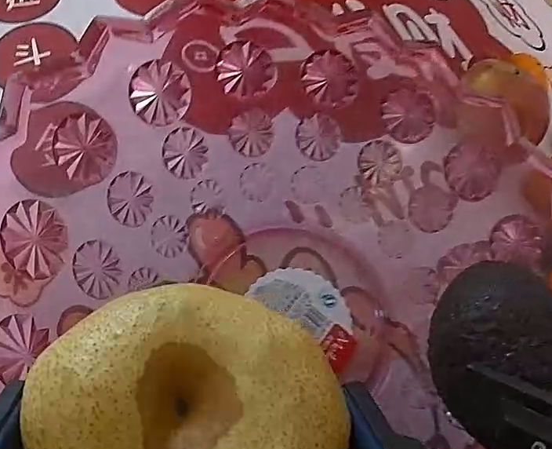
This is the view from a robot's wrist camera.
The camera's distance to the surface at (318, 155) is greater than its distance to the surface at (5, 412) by 15.4 cm.
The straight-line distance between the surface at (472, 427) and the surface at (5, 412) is 13.4 cm.
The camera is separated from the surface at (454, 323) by 14.9 cm.
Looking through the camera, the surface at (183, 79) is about 20.3 cm away.
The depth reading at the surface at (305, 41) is 21.9 cm.
